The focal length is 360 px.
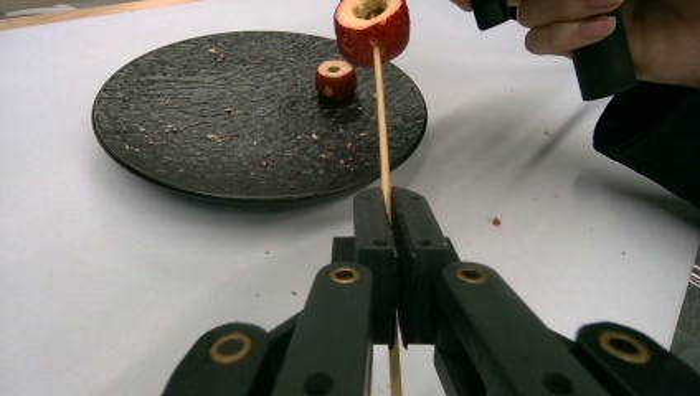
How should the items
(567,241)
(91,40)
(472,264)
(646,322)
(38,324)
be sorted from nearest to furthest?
(472,264)
(38,324)
(646,322)
(567,241)
(91,40)

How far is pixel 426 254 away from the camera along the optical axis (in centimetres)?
7.6

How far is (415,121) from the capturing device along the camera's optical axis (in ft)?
0.761

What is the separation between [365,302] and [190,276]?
124mm

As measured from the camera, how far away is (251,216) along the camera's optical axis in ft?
0.622

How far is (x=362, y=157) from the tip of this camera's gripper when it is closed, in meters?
0.099

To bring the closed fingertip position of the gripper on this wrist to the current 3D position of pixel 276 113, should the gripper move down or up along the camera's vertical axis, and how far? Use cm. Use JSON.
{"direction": "up", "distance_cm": 6.5}

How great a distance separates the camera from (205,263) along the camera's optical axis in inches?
6.56

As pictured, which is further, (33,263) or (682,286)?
(682,286)

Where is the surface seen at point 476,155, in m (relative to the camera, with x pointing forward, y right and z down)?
(0.247, 0.087, -0.029)

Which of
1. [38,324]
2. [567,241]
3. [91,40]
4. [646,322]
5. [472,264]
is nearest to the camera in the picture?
[472,264]

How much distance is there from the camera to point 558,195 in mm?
225

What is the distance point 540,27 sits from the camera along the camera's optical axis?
0.202m

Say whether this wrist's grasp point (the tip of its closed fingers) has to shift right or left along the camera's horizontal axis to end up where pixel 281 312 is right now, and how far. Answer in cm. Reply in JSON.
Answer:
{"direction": "left", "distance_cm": 3.9}

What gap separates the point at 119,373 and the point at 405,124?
19.3 cm

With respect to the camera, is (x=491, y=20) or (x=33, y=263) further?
(x=491, y=20)

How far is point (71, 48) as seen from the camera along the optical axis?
30.4 cm

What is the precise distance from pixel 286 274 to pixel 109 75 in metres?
0.236

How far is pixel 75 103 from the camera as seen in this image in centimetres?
24.8

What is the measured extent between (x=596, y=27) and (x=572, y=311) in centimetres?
14.6

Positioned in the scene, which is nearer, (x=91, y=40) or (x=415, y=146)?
(x=415, y=146)

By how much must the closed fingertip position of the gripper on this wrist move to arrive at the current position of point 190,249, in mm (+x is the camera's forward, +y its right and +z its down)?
(57, -86, 17)

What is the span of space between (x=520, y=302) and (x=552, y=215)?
0.175 m

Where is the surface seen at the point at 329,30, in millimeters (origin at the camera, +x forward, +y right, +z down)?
(387, -23, -182)

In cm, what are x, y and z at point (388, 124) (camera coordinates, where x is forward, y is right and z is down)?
(23.6, 2.5, -4.9)

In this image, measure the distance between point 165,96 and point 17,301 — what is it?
0.143 m

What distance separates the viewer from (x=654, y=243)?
0.665ft
